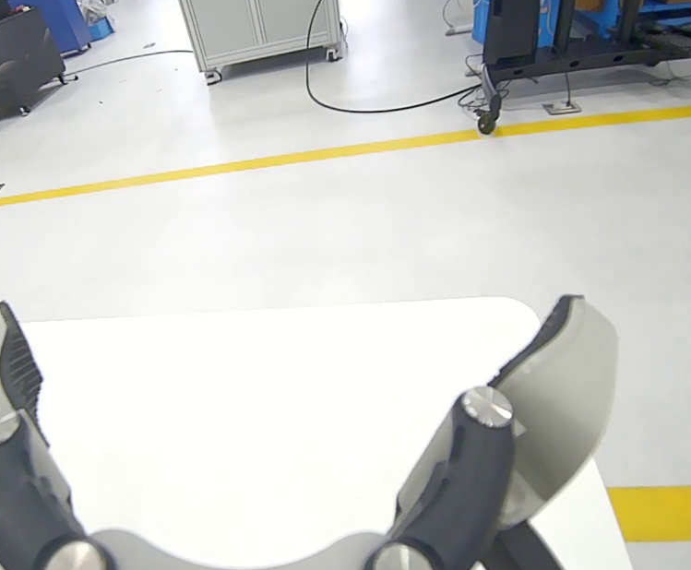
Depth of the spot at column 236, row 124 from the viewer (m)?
Approx. 2.282 meters
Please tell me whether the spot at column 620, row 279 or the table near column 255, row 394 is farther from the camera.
The spot at column 620, row 279
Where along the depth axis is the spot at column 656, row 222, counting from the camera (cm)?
Approx. 142.2 centimeters
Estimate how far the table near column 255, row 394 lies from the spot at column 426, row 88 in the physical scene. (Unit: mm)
Approx. 2255 millimeters
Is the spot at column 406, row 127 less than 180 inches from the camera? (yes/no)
Yes
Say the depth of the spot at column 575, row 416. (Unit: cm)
Approx. 8.4 centimeters
